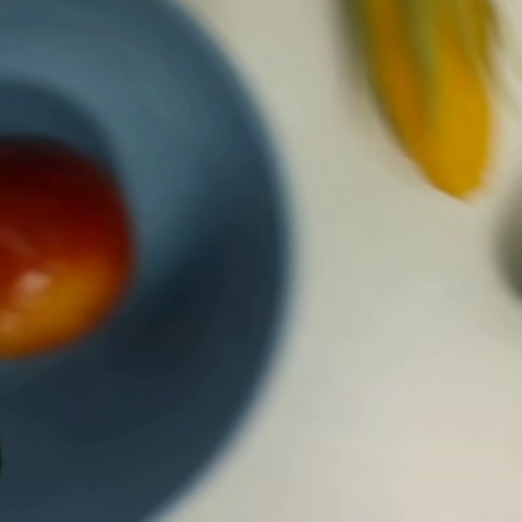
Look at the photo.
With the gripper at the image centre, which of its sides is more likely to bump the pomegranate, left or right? left
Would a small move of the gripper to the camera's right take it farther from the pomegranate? yes
